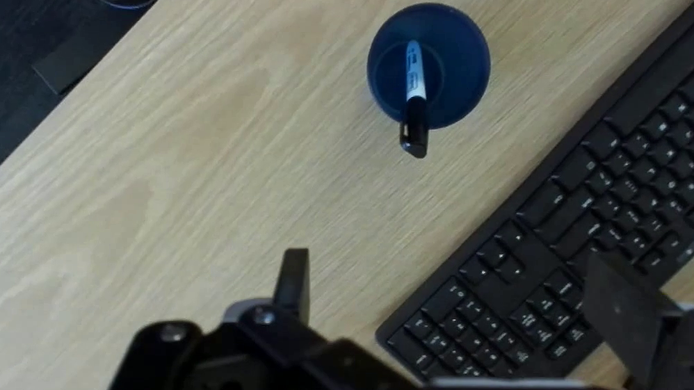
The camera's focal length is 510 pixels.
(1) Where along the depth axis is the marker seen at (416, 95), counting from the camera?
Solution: 30.5 centimetres.
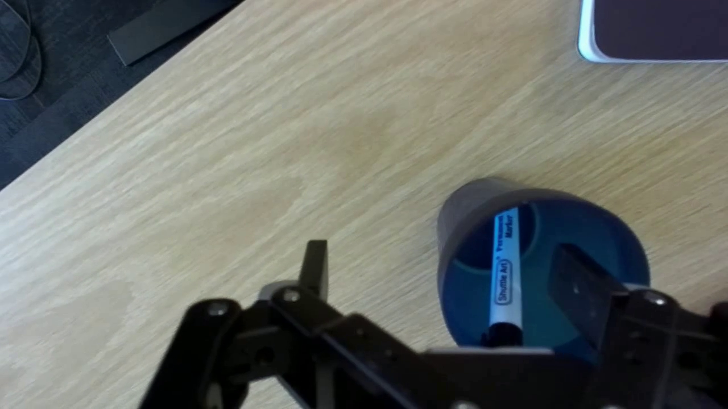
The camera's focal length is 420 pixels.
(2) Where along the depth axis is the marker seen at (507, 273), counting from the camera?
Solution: 18.2 centimetres.
